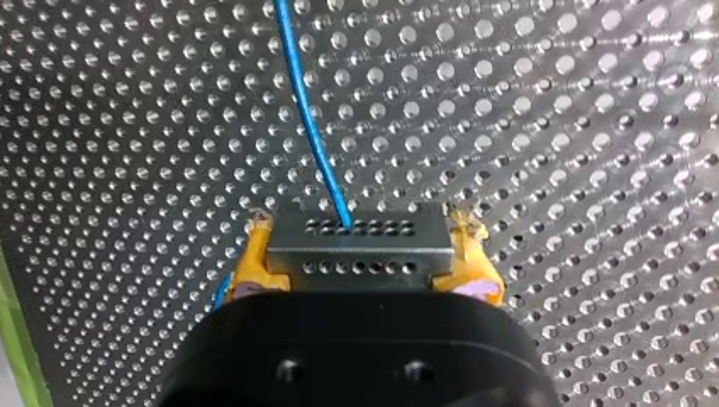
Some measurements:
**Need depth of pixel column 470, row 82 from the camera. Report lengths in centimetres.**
~27.6 cm

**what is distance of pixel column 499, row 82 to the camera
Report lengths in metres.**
~0.271 m

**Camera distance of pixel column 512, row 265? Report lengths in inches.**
~12.1 in

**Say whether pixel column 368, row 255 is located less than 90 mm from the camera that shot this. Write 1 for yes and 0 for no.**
0

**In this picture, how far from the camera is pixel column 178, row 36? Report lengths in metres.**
~0.322 m

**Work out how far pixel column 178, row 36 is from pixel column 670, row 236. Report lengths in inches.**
~12.2 in

